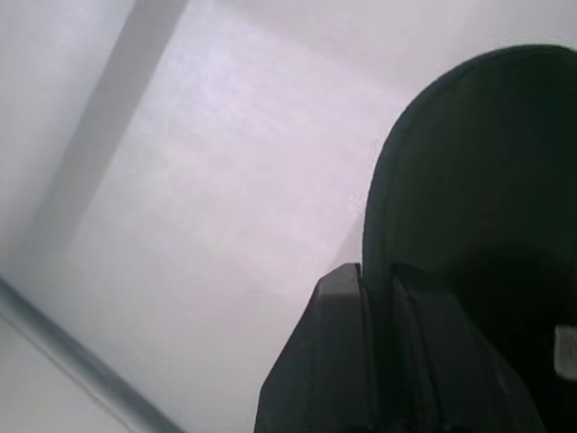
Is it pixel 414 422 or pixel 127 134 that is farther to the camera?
pixel 127 134

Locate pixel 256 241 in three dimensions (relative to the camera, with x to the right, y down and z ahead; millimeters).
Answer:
(-53, 43, 858)

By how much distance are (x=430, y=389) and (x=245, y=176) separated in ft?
2.62

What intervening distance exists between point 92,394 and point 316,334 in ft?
3.50

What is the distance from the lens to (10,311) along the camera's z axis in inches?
42.20

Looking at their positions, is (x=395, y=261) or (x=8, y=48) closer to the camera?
(x=395, y=261)

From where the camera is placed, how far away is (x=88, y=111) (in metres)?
0.96

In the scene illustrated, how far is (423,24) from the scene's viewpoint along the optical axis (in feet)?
2.40

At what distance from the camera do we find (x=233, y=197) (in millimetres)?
861

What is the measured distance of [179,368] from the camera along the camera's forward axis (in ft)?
3.05

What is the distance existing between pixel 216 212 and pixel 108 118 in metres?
0.28

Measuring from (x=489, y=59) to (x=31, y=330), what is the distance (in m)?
1.14

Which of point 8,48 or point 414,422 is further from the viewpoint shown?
point 8,48

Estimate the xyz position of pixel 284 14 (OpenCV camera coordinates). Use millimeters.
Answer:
(-6, -326, 808)

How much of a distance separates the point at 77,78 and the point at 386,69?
589 millimetres

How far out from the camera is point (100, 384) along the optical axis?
997mm

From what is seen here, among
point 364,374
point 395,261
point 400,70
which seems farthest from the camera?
point 400,70

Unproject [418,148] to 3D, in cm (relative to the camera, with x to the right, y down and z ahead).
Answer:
(2.6, -1.3, 9.6)

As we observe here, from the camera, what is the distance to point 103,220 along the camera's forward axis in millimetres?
968

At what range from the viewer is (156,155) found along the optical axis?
0.92 m

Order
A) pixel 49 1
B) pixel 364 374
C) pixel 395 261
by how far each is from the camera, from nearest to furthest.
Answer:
pixel 364 374 → pixel 395 261 → pixel 49 1

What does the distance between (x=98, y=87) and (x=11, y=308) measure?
19.81 inches

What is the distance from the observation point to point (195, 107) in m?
0.88
